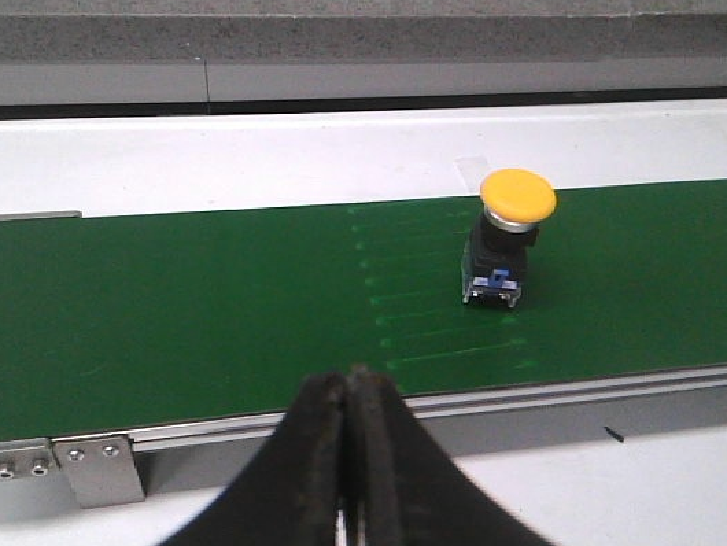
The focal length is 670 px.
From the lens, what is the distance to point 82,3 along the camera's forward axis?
52.1 centimetres

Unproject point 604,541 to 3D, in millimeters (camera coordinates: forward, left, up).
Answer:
(373, -130, -145)

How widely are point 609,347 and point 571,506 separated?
3.66 inches

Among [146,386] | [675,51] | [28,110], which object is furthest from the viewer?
[675,51]

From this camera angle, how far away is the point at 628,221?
1.466 feet

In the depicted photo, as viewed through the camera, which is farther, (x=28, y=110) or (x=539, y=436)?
(x=28, y=110)

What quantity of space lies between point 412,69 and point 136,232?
1.038ft

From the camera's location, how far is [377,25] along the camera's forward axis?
0.559 m

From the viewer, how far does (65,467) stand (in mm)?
321

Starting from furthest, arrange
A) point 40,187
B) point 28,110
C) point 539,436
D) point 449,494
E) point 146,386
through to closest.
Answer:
point 28,110, point 40,187, point 539,436, point 146,386, point 449,494

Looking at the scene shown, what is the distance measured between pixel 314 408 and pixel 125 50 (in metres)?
0.521

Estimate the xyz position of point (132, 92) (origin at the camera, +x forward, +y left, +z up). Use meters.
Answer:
(0.578, 0.200, 0.156)

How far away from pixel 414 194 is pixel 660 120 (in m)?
0.277

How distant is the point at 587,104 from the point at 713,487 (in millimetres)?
393

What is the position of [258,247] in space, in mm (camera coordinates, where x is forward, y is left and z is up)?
(402, 63, 15)

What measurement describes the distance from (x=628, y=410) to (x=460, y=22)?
33.9 centimetres

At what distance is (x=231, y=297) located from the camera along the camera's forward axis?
37.5cm

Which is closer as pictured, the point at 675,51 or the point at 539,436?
the point at 539,436

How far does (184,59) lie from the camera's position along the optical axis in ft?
1.828

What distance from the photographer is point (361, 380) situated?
108 mm

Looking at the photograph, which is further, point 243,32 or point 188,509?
point 243,32

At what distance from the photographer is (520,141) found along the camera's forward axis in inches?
24.24

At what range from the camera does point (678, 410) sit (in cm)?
43.5
